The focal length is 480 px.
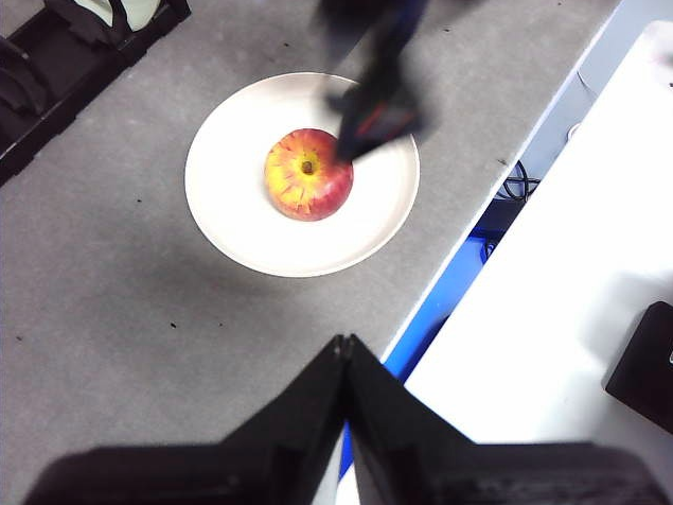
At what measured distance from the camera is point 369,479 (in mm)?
91

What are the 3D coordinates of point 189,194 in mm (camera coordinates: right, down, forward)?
(-126, -49, 415)

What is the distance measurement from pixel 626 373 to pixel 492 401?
0.099 metres

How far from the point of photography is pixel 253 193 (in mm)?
423

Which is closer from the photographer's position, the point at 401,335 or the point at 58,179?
the point at 401,335

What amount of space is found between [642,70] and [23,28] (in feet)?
1.989

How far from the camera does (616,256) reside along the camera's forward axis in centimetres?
38.4

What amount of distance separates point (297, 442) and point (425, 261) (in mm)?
331

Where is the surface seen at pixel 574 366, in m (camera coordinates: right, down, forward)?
(0.177, 0.085, 0.356)

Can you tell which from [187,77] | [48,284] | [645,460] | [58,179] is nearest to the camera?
[645,460]

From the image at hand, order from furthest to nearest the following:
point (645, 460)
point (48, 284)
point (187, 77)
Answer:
point (187, 77), point (48, 284), point (645, 460)

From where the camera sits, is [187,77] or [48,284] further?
[187,77]

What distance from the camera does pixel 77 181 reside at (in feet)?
1.457

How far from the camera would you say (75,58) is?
0.487 meters

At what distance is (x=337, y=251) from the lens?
401 mm

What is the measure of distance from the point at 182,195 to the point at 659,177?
1.353 ft

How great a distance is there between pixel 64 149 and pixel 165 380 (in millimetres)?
244

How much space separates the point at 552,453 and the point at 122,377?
385mm

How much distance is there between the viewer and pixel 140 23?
0.466 metres

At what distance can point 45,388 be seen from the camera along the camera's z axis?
0.381 metres

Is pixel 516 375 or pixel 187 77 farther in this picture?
pixel 187 77

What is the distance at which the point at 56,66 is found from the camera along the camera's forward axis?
19.00 inches

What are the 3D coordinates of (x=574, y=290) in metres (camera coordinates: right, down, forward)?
(0.187, 0.030, 0.376)
